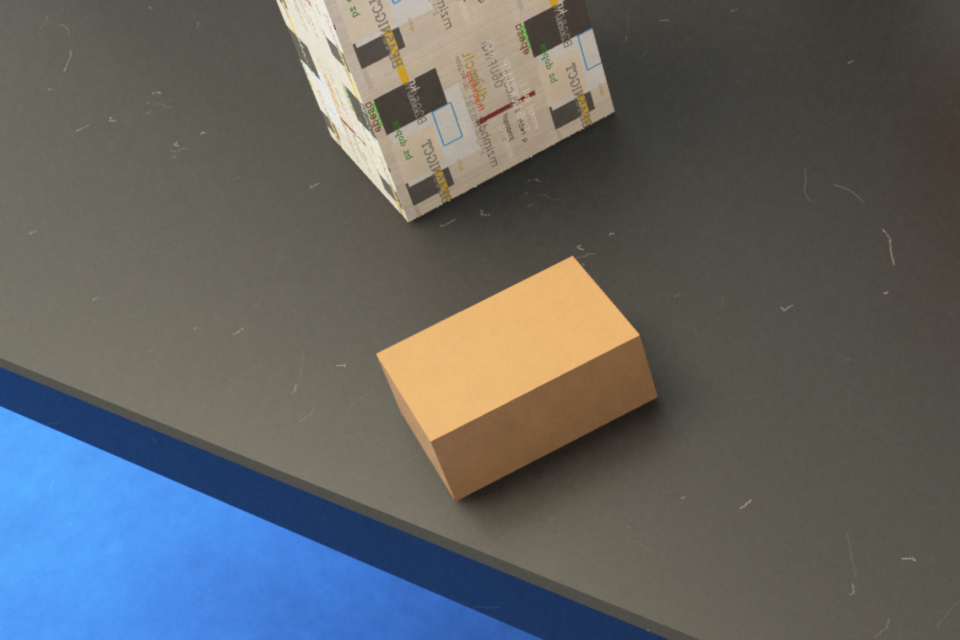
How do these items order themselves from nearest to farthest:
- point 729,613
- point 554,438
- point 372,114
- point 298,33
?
point 729,613
point 554,438
point 372,114
point 298,33

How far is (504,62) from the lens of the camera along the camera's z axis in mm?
545

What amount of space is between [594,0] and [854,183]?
15.6 cm

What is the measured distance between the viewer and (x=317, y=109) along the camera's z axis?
62.7 centimetres

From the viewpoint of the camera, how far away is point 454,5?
0.53m

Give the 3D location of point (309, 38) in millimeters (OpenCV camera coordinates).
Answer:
(-55, -91, 555)

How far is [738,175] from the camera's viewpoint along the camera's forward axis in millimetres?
532

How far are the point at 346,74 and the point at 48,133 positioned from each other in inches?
7.37

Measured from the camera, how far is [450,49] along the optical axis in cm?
53.3

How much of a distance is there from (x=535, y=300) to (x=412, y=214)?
94mm

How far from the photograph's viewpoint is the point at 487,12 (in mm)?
533

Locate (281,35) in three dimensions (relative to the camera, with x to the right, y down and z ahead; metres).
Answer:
(-0.078, -0.111, 0.675)

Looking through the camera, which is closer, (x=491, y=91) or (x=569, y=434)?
(x=569, y=434)

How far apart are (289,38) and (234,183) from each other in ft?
0.30

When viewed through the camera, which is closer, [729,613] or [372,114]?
[729,613]

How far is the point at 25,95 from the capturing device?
0.70 meters

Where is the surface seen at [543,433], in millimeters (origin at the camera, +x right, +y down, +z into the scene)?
(17, 30, 461)

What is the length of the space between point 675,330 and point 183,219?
196mm

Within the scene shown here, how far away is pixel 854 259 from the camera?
48.9 centimetres

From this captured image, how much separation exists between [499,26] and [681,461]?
162 millimetres

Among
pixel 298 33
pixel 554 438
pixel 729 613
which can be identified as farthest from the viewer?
pixel 298 33

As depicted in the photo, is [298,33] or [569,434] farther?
[298,33]

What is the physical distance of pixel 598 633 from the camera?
432 mm
